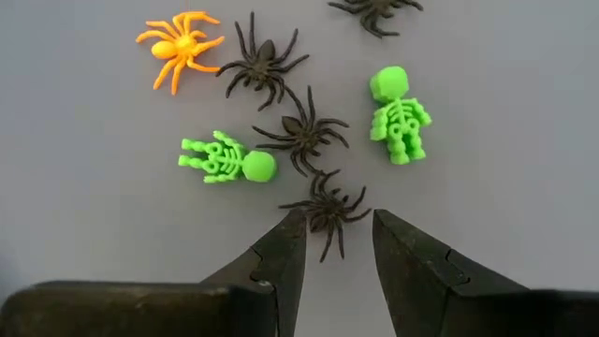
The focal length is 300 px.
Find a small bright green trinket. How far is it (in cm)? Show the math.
Location: (227, 160)
Opposite edges: (179, 157), (271, 155)
Size in the image = sqrt((271 - 179)**2 + (157 - 155)**2) = 92 px
Physical size ~ 3.3 cm
Depth = focal length * physical size / size in the image = 300 * 3.3 / 92 = 10.8 cm
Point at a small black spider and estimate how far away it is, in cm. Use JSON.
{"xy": [306, 130], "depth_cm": 10.9}
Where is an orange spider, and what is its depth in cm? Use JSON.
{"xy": [180, 47], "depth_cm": 10.7}
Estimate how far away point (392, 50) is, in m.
0.110
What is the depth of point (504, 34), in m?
0.110
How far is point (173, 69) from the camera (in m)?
0.109
